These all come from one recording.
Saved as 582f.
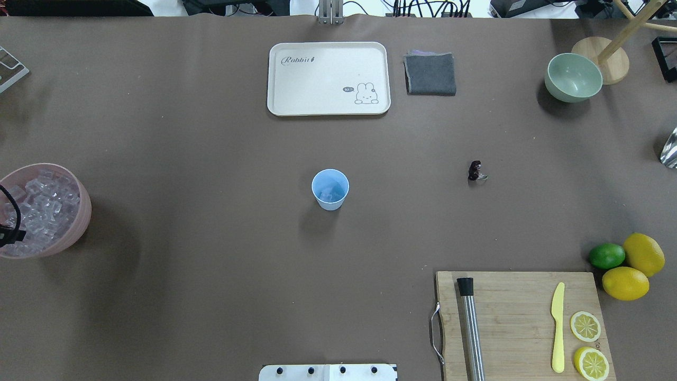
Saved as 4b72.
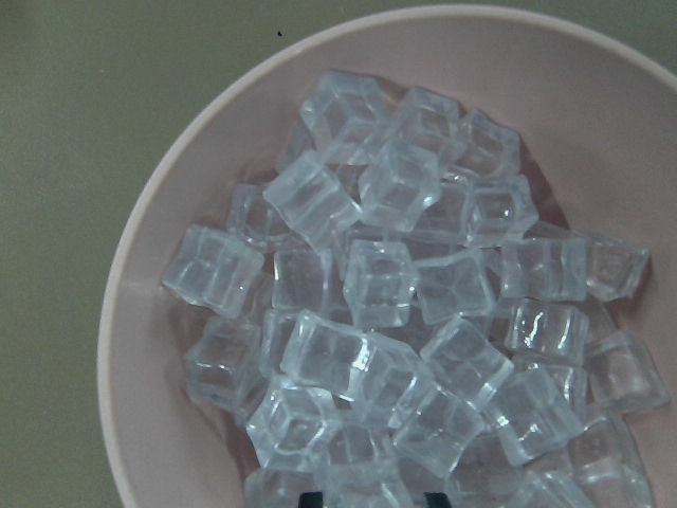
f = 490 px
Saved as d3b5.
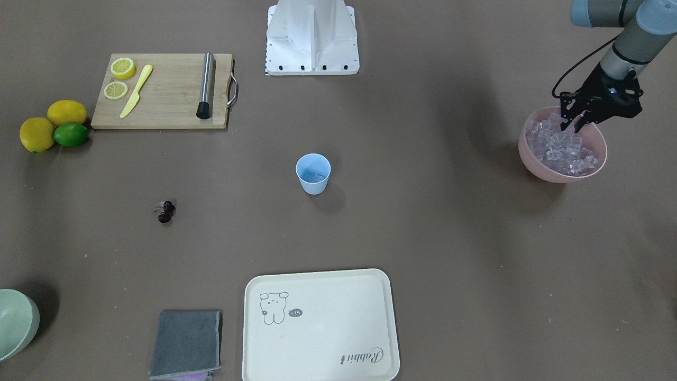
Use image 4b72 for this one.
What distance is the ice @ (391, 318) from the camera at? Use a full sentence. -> The distance between the lens and the ice @ (391, 318) is 6.6 inches.
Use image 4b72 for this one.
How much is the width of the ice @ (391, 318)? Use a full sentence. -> Edge to edge, the ice @ (391, 318) spans 0.9 inches.
